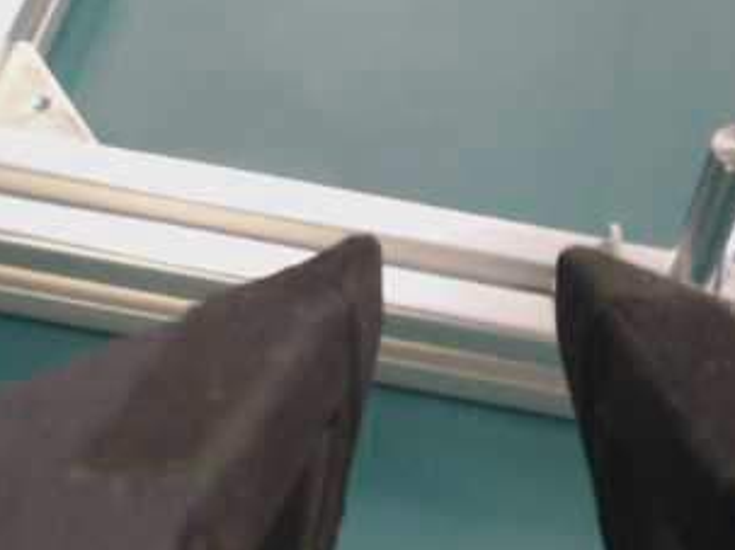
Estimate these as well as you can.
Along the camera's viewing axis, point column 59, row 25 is 0.404m out.
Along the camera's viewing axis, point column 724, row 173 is 0.294m out.
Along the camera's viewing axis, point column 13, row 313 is 0.354m out.
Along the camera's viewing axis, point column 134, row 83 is 0.395m out.
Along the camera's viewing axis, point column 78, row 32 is 0.404m out.
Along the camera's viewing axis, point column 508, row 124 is 0.394m out.
